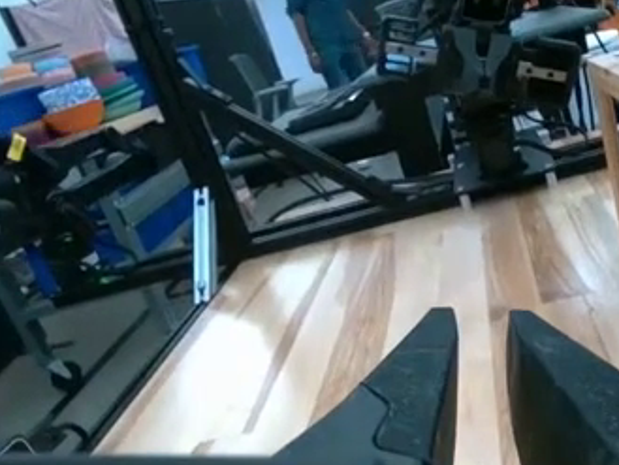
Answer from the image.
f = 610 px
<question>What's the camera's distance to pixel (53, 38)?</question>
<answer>It's 3215 mm away.</answer>
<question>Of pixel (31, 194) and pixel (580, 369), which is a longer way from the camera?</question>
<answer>Pixel (31, 194) sits farther back.</answer>
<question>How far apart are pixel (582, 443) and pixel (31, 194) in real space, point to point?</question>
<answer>805 mm</answer>
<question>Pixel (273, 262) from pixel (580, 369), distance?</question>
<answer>Close to 744 mm.</answer>
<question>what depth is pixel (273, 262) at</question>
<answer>Somewhere near 815 mm.</answer>
